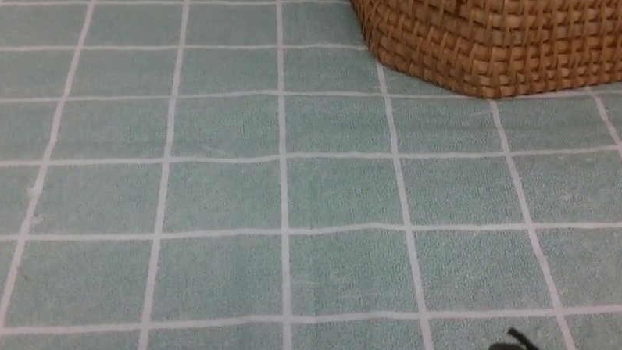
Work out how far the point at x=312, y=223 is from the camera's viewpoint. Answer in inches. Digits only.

11

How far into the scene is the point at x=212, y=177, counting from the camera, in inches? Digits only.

12

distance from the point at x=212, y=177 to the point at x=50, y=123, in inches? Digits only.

3

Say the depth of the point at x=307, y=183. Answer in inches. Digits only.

11

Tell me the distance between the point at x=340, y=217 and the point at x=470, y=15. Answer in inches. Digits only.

4

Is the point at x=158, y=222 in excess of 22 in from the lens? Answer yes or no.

no

